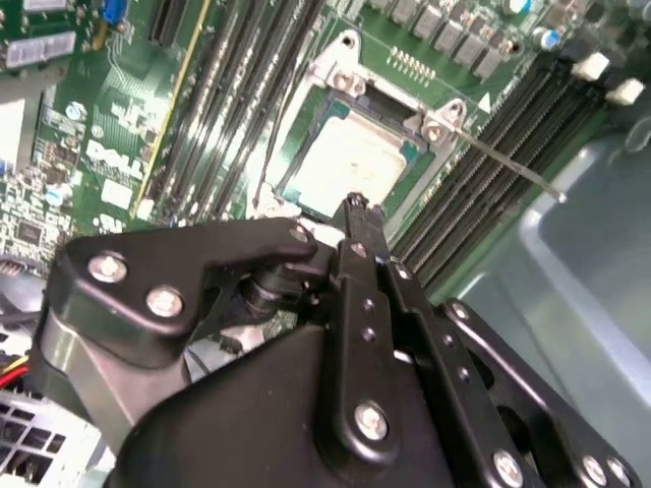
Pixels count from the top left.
the depth at pixel (546, 339)? Report lengths in metres.
0.165 m
Distance of the flat silver-grey square cpu at (351, 162) from camera < 0.077 m?
no
Which one is more in the foreground, pixel (527, 414) or pixel (200, 107)?
pixel (527, 414)
Need depth of pixel (180, 380) from the camera. Report lengths in metres.
0.070 m
Which has more distance from the camera: the thin metal lever rod at (504, 162) or pixel (379, 251)?
the thin metal lever rod at (504, 162)
Camera distance of pixel (85, 105)? Report lengths in metres.
0.178 m
